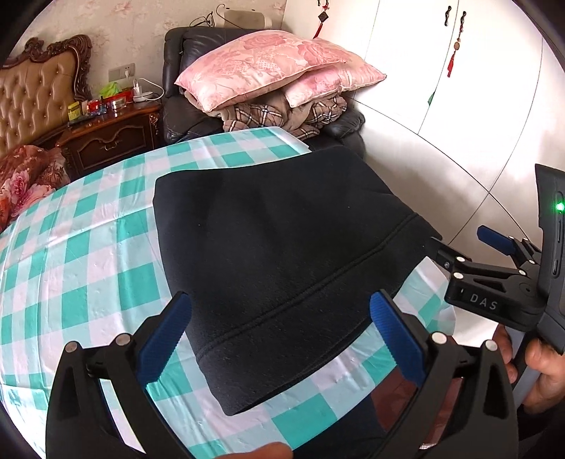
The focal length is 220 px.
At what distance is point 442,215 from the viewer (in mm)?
767

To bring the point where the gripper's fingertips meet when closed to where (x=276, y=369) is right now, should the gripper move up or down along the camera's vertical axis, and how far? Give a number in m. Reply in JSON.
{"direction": "down", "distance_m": 0.065}

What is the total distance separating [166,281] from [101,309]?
0.101 meters

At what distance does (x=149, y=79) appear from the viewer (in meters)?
0.904

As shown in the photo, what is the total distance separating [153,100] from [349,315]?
1223 mm

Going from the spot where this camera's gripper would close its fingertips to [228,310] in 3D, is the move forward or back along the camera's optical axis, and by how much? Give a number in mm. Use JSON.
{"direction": "forward", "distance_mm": 39}

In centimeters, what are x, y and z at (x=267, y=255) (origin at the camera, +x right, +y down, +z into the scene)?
(-1.3, 2.2, 20.7)

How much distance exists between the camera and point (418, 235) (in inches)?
8.72

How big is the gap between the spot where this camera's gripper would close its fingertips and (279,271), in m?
0.064

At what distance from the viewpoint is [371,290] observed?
0.181 m

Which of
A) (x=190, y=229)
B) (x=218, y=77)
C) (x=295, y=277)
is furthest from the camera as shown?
(x=218, y=77)

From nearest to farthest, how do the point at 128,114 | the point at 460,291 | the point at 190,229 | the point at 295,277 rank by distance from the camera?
the point at 460,291, the point at 295,277, the point at 190,229, the point at 128,114

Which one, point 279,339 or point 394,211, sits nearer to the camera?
point 279,339

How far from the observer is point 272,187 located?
0.908ft

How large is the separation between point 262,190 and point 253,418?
0.850ft

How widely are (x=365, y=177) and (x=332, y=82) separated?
66.0cm

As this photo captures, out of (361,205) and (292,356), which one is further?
(361,205)

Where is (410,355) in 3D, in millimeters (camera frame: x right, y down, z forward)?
(50, 48, 64)

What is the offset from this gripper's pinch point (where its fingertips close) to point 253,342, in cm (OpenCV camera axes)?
(-2.2, 4.9, 1.8)

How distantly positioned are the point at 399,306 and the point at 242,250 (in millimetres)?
215

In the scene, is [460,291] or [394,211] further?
[394,211]

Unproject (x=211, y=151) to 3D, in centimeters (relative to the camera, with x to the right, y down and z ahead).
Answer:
(-15.6, -17.7, 44.5)

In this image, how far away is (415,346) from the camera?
62 millimetres

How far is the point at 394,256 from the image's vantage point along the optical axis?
20.8 centimetres

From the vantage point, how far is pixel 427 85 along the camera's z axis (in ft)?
1.939

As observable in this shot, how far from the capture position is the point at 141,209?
30.5cm

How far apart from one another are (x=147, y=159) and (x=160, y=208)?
25.0 cm
